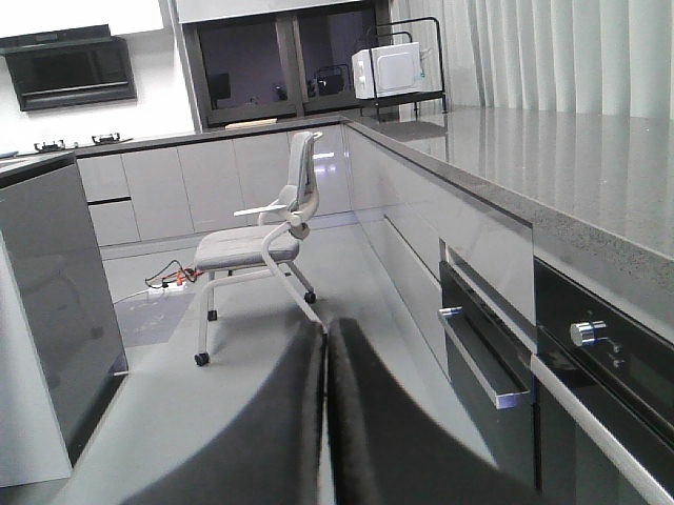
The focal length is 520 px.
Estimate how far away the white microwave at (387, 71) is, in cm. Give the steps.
Physical size ≈ 25.1 cm
Opposite edges: (384, 46), (390, 95)
Size in the image = √((390 - 384)² + (95 - 46)²) = 49 px
Depth = focal length · physical size / size in the image = 520 · 25.1 / 49 = 266.4 cm
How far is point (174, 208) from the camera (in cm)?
400.2
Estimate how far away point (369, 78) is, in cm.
275.1
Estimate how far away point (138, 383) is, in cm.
196.9
